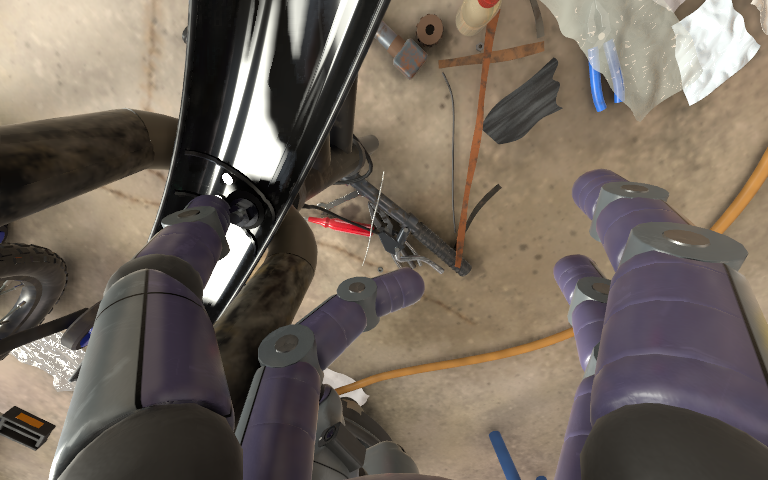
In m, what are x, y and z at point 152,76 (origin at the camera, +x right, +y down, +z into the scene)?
(-0.339, -0.240, 0.436)

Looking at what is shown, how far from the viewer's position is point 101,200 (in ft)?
1.70

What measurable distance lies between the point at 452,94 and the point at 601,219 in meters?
0.38

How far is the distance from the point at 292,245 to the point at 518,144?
40.3 centimetres

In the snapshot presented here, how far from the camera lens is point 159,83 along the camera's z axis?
440 millimetres

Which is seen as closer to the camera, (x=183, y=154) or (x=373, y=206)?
(x=183, y=154)

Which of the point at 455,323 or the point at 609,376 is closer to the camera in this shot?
the point at 609,376

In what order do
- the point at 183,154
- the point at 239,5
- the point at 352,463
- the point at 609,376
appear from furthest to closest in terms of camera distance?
the point at 352,463 > the point at 183,154 > the point at 239,5 > the point at 609,376

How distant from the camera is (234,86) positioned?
0.399ft

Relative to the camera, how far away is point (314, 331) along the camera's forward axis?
0.385 feet

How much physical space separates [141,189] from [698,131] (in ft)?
2.86

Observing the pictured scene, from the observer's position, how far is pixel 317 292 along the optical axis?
0.57 meters

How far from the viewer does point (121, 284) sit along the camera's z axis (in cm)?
7.3

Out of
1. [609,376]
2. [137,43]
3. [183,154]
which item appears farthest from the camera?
[137,43]

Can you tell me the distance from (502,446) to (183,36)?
3.019 ft

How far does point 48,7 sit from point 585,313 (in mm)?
706

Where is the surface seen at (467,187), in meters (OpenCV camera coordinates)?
(0.133, -0.084, 0.475)

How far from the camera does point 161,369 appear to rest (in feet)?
0.16

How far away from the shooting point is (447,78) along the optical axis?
418 millimetres

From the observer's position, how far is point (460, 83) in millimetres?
419

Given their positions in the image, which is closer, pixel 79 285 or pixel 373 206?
pixel 373 206

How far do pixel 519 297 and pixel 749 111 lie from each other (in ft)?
1.34

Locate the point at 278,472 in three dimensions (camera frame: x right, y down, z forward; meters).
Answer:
(-0.026, 0.058, 0.075)
